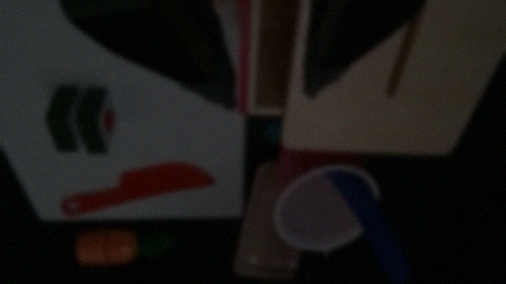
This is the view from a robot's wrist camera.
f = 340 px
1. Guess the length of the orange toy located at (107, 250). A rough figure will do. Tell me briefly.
The estimate for the length of the orange toy located at (107, 250) is 7 cm.
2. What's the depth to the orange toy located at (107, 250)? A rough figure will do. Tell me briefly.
From the lens, the orange toy located at (107, 250) is about 44 cm away.
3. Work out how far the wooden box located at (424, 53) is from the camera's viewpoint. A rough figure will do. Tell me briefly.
The estimated depth of the wooden box located at (424, 53) from the camera is 22 cm.
